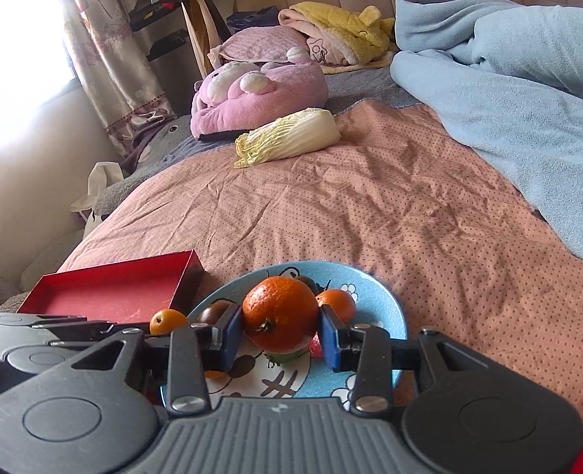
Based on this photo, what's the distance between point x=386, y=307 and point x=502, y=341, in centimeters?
I get 10.3 centimeters.

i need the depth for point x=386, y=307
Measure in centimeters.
About 23.5 centimeters from the camera.

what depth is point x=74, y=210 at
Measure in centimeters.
Estimated at 125.6 centimeters.

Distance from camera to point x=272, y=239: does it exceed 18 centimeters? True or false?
True.

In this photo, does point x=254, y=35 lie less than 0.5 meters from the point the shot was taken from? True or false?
False.

